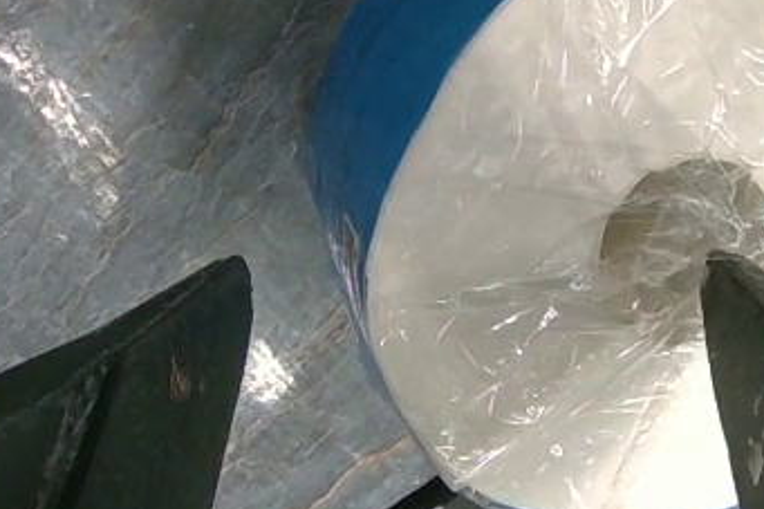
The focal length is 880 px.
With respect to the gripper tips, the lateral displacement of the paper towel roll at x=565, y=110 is 0.6 inches right.
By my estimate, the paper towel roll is 5.4 inches from the camera.
